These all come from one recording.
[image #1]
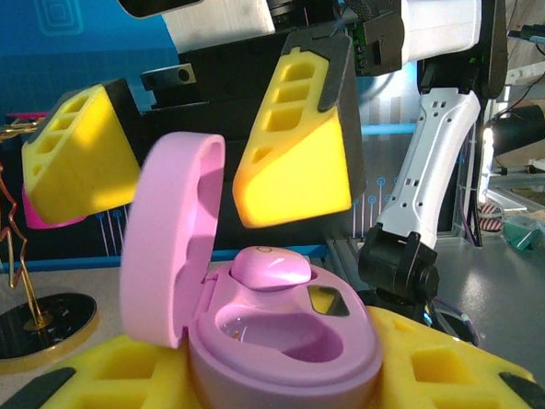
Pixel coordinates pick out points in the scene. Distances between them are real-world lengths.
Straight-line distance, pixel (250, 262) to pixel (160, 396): 37 mm.
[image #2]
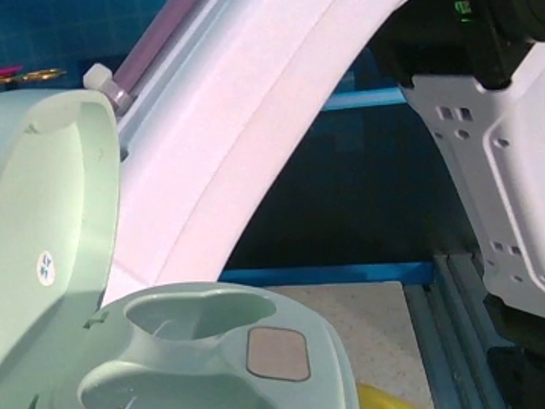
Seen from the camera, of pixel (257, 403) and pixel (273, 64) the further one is pixel (273, 64).
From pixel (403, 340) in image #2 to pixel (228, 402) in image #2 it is 561 mm.
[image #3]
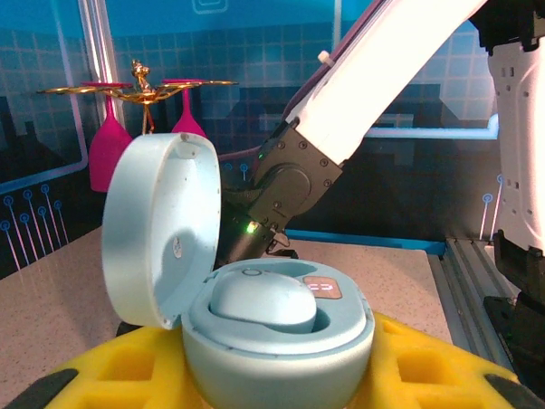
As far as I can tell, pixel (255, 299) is 65 mm from the camera.
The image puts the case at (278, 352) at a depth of 56 mm.
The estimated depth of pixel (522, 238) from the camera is 341 mm.
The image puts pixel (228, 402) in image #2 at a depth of 75 mm.
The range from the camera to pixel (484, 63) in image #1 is 405 mm.
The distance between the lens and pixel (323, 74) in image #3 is 288 mm.
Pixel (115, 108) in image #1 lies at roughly 166 mm from the camera.
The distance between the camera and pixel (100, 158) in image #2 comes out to 97 mm.
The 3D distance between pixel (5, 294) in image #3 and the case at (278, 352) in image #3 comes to 662 mm.
